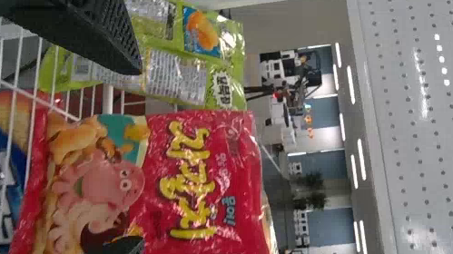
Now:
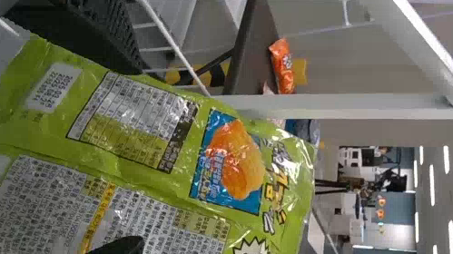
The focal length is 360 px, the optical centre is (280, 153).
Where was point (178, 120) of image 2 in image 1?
[167, 13]
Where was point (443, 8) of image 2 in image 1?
out of view
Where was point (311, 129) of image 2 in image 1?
hidden
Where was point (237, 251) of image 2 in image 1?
[213, 75]
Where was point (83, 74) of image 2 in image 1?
out of view
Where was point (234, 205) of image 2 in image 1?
[207, 53]
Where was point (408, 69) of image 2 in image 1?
out of view
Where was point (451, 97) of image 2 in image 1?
out of view
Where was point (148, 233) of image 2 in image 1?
[169, 69]
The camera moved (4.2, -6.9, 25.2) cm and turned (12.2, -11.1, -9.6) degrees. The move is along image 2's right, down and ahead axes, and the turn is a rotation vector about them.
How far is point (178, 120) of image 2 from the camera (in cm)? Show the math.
Match in image 1: (167, 13)
Lens distortion: small
Without the rotation = (167, 13) rotated by (-12.2, 11.1, 9.6) degrees = (261, 89)
Disparity in x = 261 − 178 = 83 px
Pixels from centre = 261 − 280 = -19 px
Depth = (focal length × move right − pixels from centre × move ahead) ÷ disparity = (360 × 4.2 − (-19) × 25.2) ÷ 83 = (1512 − (-478.8)) ÷ 83 = 1990.8 ÷ 83 = 24.0 cm
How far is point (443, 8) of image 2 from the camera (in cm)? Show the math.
Match in image 1: out of view, so can't triangulate
Depth by eye ≈ 154.0 cm
